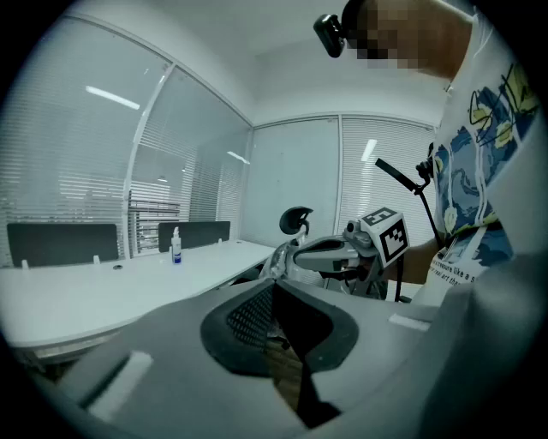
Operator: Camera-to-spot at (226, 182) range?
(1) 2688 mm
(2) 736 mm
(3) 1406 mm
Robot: 3
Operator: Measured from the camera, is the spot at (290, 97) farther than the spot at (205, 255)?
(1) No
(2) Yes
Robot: 2
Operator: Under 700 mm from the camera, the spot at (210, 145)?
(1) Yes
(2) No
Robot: 2
